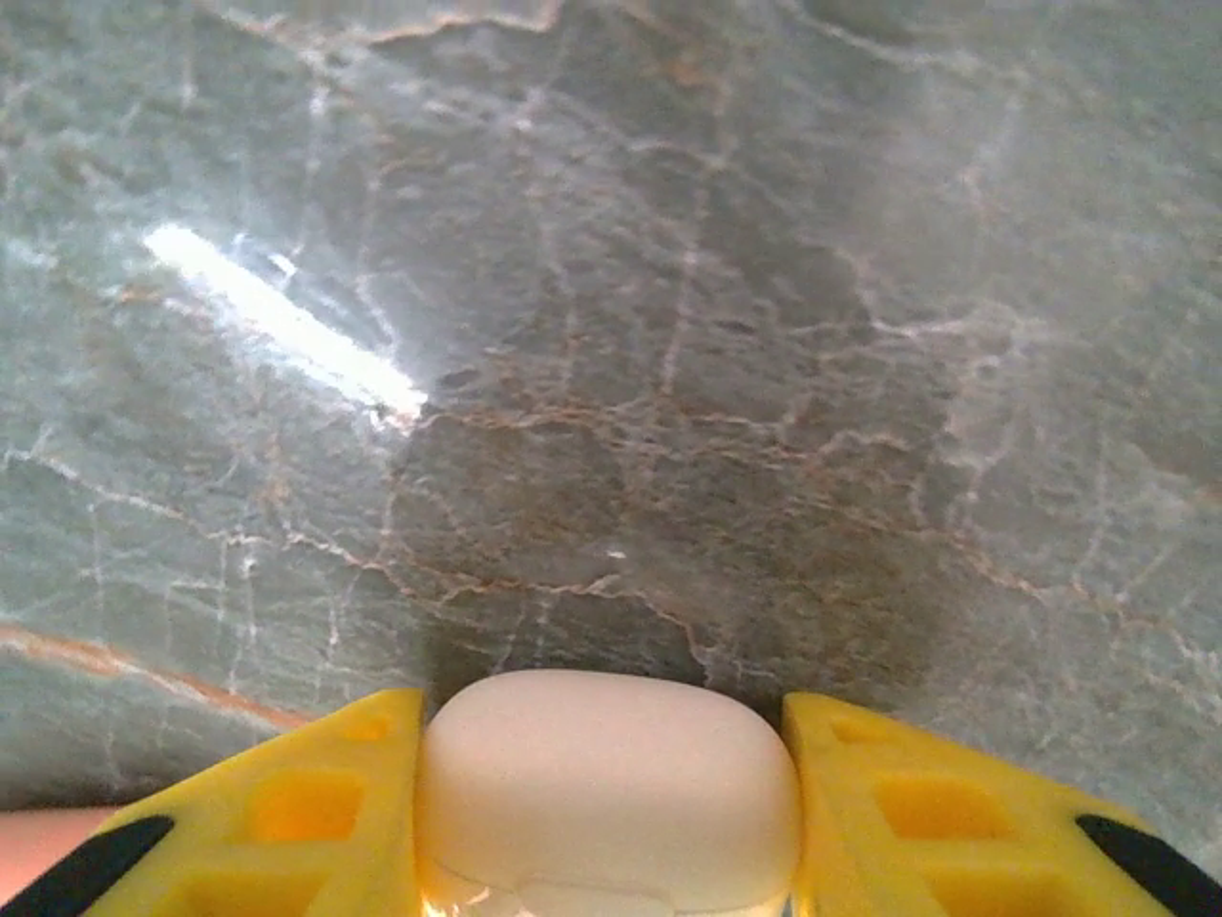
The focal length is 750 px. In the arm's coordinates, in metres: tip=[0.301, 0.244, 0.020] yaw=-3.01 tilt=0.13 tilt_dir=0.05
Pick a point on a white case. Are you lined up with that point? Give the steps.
White case: pixel (608, 774)
Where the gripper would land: (621, 733)
Offset right in the picture ≈ 0.000 m
Offset up in the picture ≈ 0.010 m, after correcting for the viewing angle (in raw pixels, the point is below the landing spot)
Picture right, in the arm's axes = (cos(yaw), sin(yaw)) = (cos(-3.01), sin(-3.01)) = (-0.991, -0.131)
Picture up, in the arm's axes = (-sin(yaw), cos(yaw)) = (0.131, -0.991)
Move = offset right × picture right + offset up × picture up = 0.000 × (-0.991, -0.131) + 0.010 × (0.131, -0.991) = (0.001, -0.010) m
New position = tip + move = (0.301, 0.244) + (0.001, -0.010) = (0.302, 0.234) m
Length of the move = √(0.001² + (-0.010)²) = 0.010 m
Lined up (within 0.02 m)? 0.010 < 0.02, so yes
